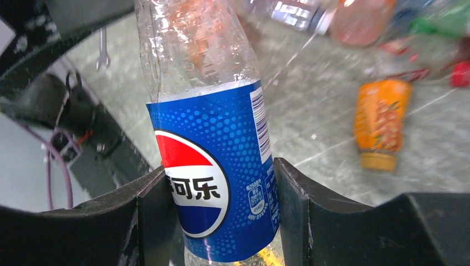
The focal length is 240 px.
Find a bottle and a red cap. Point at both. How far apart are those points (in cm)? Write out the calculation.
Bottle: at (206, 106), depth ~ 9.7 cm
Red cap: at (457, 77), depth ~ 31.6 cm
Offset across the image ~ 30.9 cm
Depth offset = 31.6 - 9.7 = 21.9 cm
Total distance = sqrt(offset across the image**2 + depth offset**2) = sqrt(30.9**2 + 21.9**2) = 37.9 cm
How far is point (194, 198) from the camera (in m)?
0.107
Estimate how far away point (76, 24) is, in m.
0.170
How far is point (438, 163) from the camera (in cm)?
31.0
